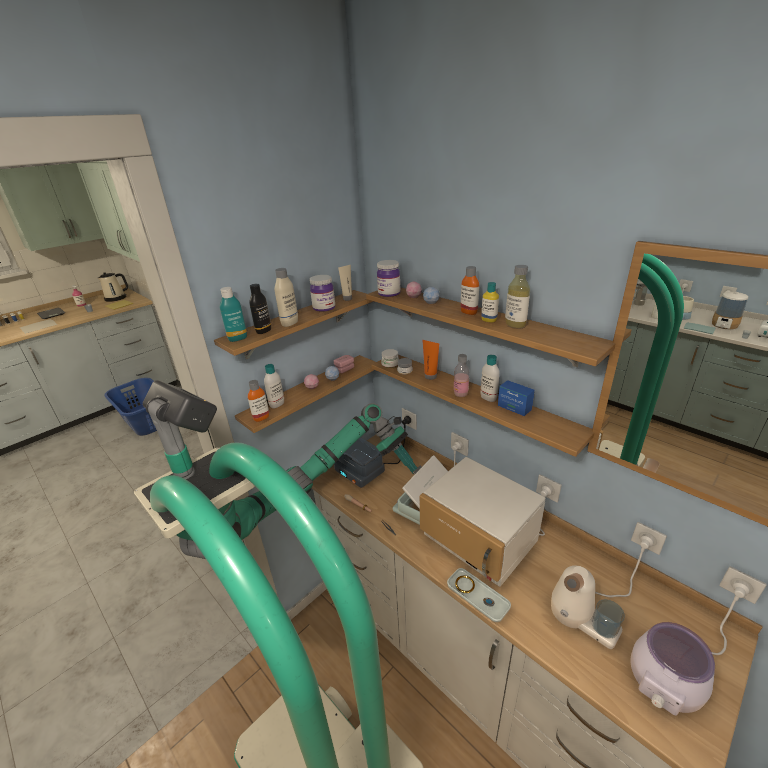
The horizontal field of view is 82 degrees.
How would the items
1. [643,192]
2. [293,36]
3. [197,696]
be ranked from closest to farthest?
[643,192]
[293,36]
[197,696]

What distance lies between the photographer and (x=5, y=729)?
73.20 inches

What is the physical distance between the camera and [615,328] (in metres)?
1.190

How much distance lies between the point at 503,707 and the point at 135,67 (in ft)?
7.172

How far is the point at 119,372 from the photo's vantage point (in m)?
3.899

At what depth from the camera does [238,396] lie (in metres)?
1.572

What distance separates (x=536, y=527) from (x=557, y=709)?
511 millimetres

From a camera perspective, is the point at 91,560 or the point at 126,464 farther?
the point at 126,464

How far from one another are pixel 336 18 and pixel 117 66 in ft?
2.340

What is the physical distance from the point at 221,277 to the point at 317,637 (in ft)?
5.732

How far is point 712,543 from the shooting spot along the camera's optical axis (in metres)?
1.236

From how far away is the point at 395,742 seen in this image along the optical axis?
140.4 cm

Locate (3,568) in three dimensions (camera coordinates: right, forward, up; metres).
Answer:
(-2.239, 2.575, -1.086)

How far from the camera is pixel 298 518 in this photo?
2.542ft

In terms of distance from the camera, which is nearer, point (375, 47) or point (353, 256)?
point (375, 47)

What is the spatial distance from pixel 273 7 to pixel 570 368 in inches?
53.10

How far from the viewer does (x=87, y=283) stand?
13.172 ft

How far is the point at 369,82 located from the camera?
1.434m

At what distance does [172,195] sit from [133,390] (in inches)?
132.44

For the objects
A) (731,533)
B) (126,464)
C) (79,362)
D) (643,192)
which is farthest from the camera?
(79,362)

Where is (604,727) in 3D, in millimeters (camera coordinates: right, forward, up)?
(593, 1177, -924)

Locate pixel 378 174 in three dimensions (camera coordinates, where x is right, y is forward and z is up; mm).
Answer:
(-20, 1560, 747)

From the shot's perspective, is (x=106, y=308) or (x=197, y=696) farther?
(x=106, y=308)
